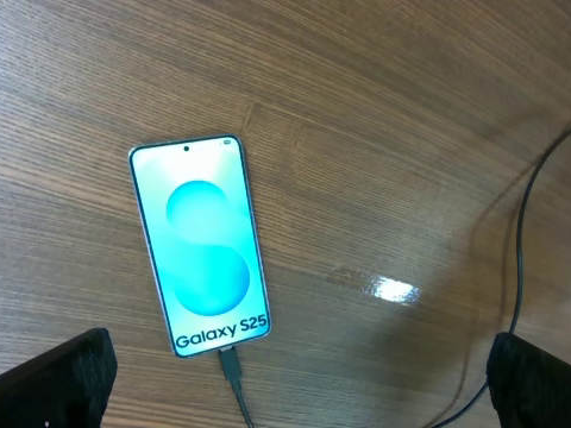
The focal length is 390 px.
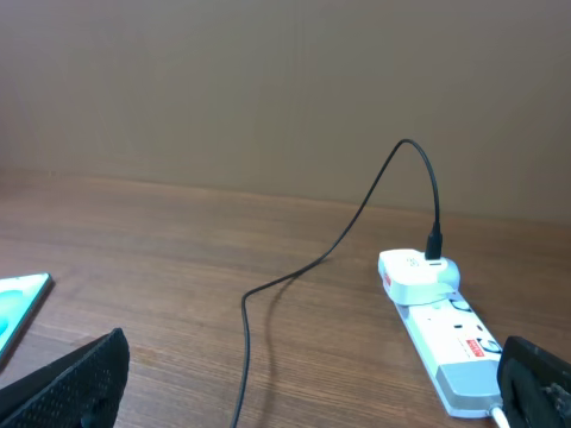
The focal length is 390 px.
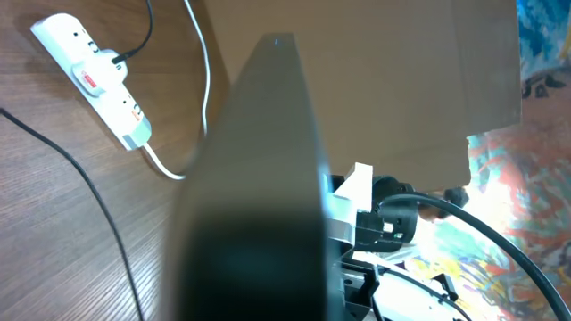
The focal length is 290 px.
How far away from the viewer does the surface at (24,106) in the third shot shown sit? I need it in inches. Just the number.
13.3

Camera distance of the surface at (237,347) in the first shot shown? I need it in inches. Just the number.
11.3

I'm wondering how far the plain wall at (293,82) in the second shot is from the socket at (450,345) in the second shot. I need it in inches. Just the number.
17.1

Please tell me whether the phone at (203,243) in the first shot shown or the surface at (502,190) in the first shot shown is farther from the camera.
surface at (502,190) in the first shot shown

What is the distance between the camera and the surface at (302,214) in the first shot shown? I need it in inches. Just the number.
11.3

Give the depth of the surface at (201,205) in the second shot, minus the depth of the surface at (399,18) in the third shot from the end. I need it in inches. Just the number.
14.4

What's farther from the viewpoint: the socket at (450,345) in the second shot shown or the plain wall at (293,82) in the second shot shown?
plain wall

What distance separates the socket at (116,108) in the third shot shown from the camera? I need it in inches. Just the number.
17.2

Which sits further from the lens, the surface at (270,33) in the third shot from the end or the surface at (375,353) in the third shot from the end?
surface at (375,353) in the third shot from the end

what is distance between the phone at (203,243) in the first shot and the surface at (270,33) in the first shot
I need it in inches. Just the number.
5.8

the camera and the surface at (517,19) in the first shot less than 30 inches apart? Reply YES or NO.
YES

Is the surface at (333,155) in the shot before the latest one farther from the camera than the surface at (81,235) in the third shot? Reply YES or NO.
YES

